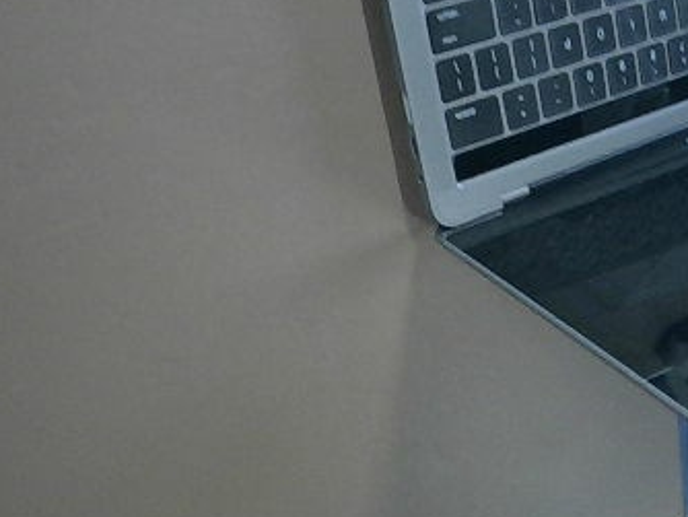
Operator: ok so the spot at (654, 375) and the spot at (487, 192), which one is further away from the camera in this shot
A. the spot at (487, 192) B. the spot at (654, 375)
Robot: A
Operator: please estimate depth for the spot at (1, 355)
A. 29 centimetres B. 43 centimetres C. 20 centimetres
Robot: A
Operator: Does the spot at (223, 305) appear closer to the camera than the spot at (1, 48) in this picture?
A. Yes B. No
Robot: B
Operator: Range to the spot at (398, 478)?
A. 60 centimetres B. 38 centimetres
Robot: B
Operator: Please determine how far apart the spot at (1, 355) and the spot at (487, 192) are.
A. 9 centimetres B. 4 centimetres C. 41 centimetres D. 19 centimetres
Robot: D
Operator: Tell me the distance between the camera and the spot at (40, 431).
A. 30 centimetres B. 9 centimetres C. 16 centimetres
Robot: A
